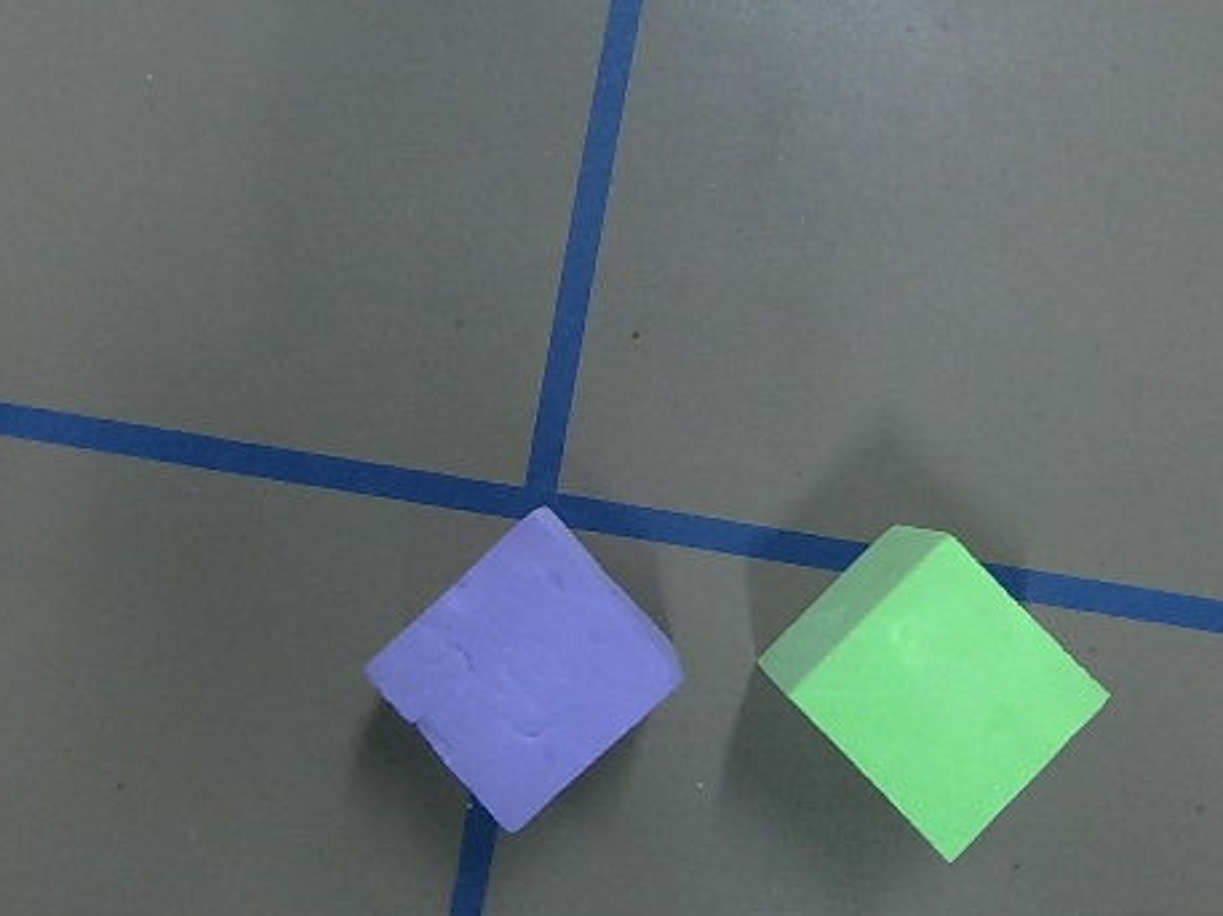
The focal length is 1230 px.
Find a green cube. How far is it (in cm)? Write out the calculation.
Location: (946, 695)
Edge pixels: (834, 583), (1028, 778)
Apparent size = √((1028 − 834)² + (778 − 583)²) = 275 px
Actual size ≈ 7.5 cm
Distance from the camera = focal length × actual size ÷ apparent size = 1230 × 7.5 ÷ 275 = 33.5 cm
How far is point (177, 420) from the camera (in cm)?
37.8
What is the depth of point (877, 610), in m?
0.320
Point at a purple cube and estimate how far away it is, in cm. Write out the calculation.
Location: (532, 663)
Edge pixels: (439, 749), (617, 587)
Apparent size = √((617 − 439)² + (749 − 587)²) = 241 px
Actual size ≈ 6.2 cm
Distance from the camera = focal length × actual size ÷ apparent size = 1230 × 6.2 ÷ 241 = 31.6 cm
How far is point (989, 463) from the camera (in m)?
0.381
